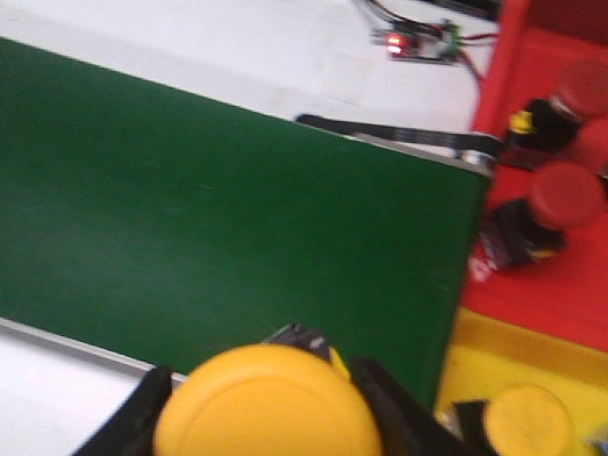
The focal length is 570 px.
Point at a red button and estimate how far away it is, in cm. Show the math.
Pixel: (566, 194)
Endpoints: (528, 196), (602, 196)
Apparent size = 602 - 528 = 74 px
Physical size ≈ 3.6 cm
Depth = focal length * physical size / apparent size = 570 * 3.6 / 74 = 27.7 cm
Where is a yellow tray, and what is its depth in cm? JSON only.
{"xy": [494, 355], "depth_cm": 33.8}
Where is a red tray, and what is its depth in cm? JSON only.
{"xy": [574, 297], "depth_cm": 35.1}
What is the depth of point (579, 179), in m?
0.294
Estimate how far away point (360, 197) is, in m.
0.300
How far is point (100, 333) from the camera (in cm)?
27.1
